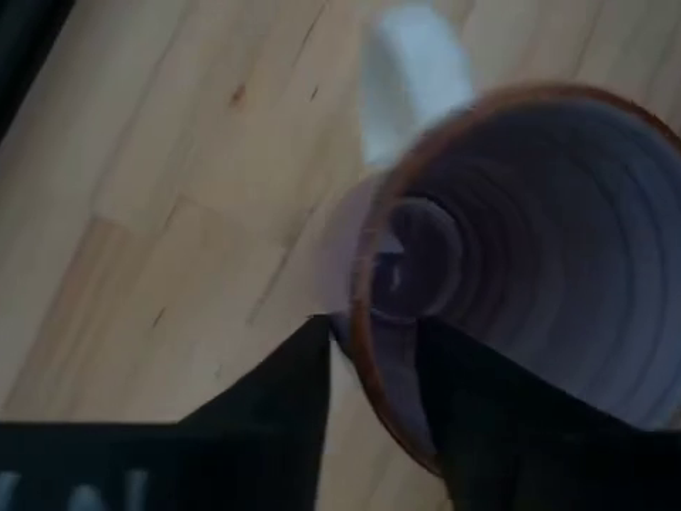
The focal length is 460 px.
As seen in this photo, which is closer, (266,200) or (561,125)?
(561,125)

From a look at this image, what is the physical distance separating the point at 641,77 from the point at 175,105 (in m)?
0.200

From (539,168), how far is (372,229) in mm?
60

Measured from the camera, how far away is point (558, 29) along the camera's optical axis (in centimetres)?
19.4

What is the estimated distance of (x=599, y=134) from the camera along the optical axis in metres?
0.098

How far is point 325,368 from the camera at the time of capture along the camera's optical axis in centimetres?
8.9

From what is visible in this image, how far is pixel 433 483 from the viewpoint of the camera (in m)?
0.195

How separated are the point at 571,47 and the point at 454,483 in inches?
7.45

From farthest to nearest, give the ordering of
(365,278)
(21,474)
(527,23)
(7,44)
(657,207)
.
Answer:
(527,23) > (7,44) > (657,207) > (365,278) > (21,474)

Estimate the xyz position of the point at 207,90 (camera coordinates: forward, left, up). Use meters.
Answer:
(0.166, 0.048, 0.060)

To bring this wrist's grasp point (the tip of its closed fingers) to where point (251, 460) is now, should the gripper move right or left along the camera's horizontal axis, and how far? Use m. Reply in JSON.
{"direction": "left", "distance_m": 0.018}

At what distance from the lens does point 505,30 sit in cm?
18.9

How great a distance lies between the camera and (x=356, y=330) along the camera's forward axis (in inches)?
3.23

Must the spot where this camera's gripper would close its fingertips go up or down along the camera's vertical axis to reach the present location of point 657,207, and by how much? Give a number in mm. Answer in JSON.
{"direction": "up", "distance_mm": 31}

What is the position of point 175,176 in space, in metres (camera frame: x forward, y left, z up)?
(0.165, 0.060, 0.028)

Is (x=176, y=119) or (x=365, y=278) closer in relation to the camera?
(x=365, y=278)

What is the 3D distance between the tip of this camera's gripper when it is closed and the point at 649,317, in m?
0.070

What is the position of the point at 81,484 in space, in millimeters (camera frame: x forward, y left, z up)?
(35, 20, -18)

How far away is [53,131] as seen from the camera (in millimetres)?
156

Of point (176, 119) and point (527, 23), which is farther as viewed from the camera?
point (527, 23)

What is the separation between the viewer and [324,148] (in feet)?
0.577

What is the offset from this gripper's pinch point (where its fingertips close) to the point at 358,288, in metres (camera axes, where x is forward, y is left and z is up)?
(-0.026, 0.007, 0.014)

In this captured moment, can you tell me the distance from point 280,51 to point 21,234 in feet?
0.365

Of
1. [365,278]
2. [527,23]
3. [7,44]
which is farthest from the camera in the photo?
[527,23]

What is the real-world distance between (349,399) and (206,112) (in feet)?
0.403

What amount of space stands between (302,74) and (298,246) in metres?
0.064

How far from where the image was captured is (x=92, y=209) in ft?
0.525
